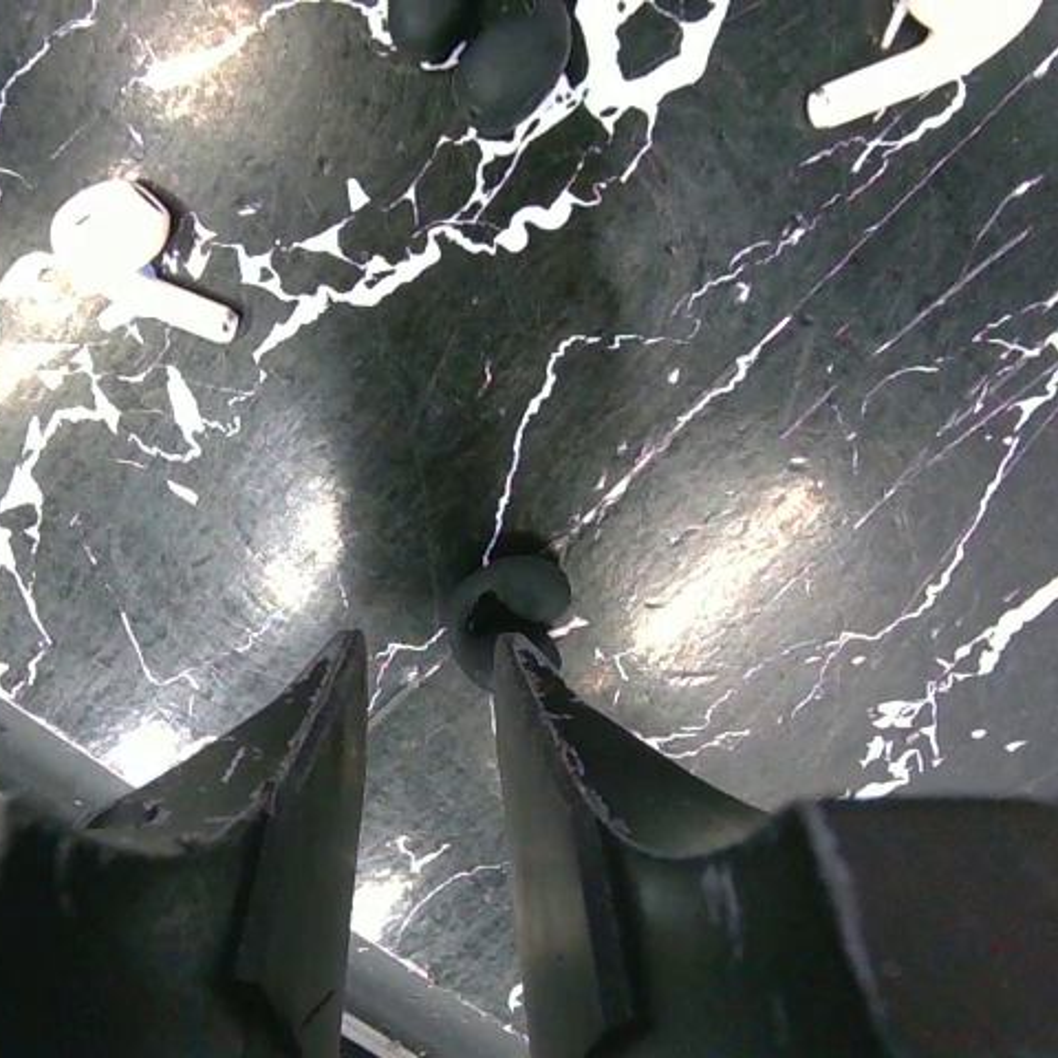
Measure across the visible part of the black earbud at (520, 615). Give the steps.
True size ~ 2.4 cm
Opposite edges: (447, 639), (569, 600)
Size in pixels = sqrt((569 - 447)**2 + (639 - 600)**2) = 128 px
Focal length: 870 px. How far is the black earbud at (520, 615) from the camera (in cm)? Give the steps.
Depth = focal length * true size / size in pixels = 870 * 2.4 / 128 = 16.3 cm
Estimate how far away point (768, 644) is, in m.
0.17
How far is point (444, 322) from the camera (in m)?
0.15
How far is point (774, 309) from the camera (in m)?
0.14
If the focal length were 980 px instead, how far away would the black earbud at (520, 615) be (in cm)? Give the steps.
Depth = focal length * true size / size in pixels = 980 * 2.4 / 128 = 18.4 cm
